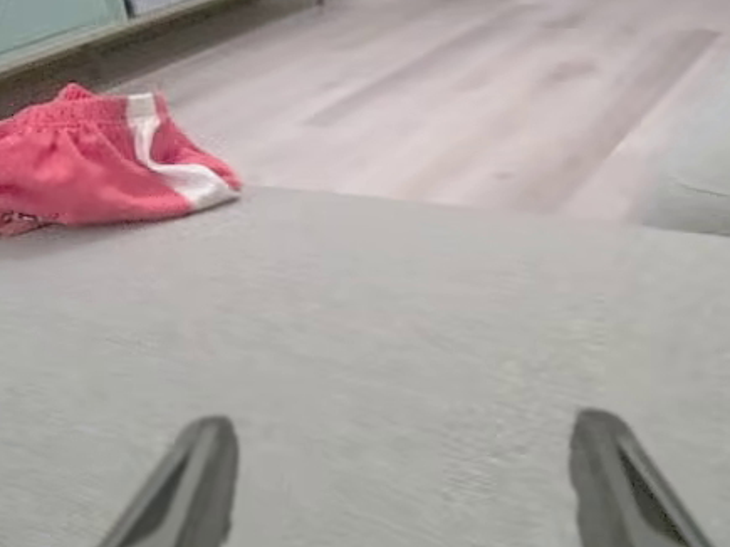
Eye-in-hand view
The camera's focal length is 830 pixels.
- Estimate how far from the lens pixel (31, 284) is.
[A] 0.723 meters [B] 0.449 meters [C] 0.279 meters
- [B] 0.449 meters
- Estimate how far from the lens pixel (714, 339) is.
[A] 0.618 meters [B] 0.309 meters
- [B] 0.309 meters
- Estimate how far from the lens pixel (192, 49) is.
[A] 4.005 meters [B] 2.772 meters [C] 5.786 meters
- [B] 2.772 meters
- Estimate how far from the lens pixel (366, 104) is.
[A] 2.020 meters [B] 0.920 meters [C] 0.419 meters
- [A] 2.020 meters
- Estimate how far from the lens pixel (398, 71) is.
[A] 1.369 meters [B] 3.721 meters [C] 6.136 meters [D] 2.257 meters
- [D] 2.257 meters
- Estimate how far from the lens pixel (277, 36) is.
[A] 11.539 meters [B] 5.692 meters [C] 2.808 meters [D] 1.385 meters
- [C] 2.808 meters
